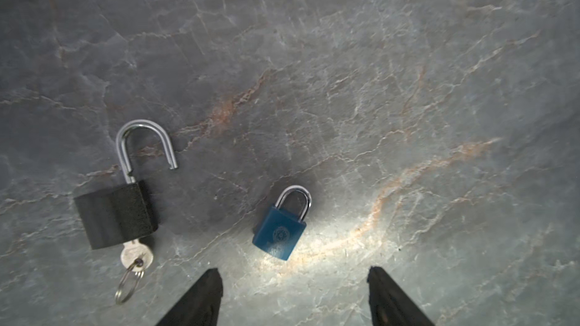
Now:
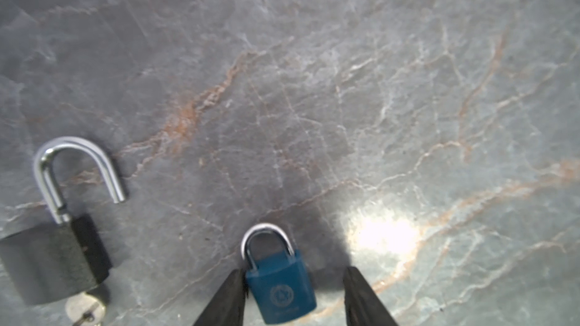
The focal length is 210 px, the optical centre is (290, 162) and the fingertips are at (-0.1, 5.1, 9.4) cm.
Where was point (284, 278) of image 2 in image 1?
[286, 222]
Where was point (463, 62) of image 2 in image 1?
[402, 81]
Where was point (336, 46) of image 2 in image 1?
[326, 67]
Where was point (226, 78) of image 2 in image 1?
[256, 84]
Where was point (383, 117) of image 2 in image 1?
[356, 113]
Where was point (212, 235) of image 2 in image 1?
[239, 195]
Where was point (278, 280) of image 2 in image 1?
[283, 222]
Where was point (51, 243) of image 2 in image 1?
[124, 196]
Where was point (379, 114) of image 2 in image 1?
[354, 111]
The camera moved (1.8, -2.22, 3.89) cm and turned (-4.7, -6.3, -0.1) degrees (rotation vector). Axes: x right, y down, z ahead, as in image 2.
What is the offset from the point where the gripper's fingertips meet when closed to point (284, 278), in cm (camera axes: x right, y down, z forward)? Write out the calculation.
Match in image 1: (286, 222)
Lens distortion: small
With the camera's turn undone = (286, 222) rotated by (4.7, 6.3, 0.1) degrees = (309, 204)
Parallax in y = 204 - 278 = -74 px
Pixels from centre = 204 - 162 = 42 px
Depth = (focal length * move down - pixels from centre * move ahead) / parallax = (210 * (-2.22) - 42 * 3.89) / (-74) = (-466.2 - 163.38) / (-74) = -629.58 / (-74) = 8.5 cm
Right of the camera ≈ -0.3 cm
Down from the camera ≈ 4.4 cm
From the fingertips = (right, down, depth) - fingertips = (-0.3, 4.4, 8.5) - (-0.1, 5.1, 9.4) = (-0.2, -0.7, -0.9) cm
Is that point where the fingertips would close? maybe
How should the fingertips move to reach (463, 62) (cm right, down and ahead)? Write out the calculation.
Match in image 1: (402, 81)
Lens distortion: small
With the camera's turn undone = (402, 81) rotated by (4.7, 6.3, 0.1) degrees = (439, 54)
Parallax in x = 439 - 463 = -24 px
Pixels from centre = 439 - 290 = 149 px
Depth = (focal length * move right - pixels from centre * move ahead) / parallax = (210 * 1.8 - 149 * 3.89) / (-24) = (378 - 579.61) / (-24) = -201.61 / (-24) = 8.4 cm
Right of the camera ≈ 6.9 cm
Down from the camera ≈ -3.8 cm
From the fingertips = (right, down, depth) - fingertips = (6.9, -3.8, 8.4) - (-0.1, 5.1, 9.4) = (7.0, -8.9, -1.0) cm
Is that point where the fingertips would close? no
